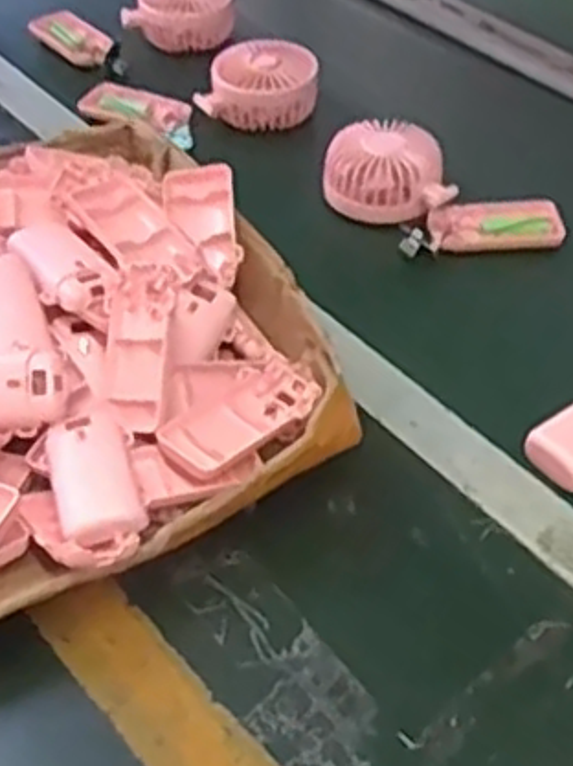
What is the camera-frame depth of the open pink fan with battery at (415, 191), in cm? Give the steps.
Edges: (345, 126), (558, 247)
Real size parallel to the image plane ~ 18.0 cm
Apparent size = sqrt((558 - 345)**2 + (247 - 126)**2) = 245 px
Focal length ~ 1040 px
Depth = focal length * real size / apparent size = 1040 * 18.0 / 245 = 76.4 cm
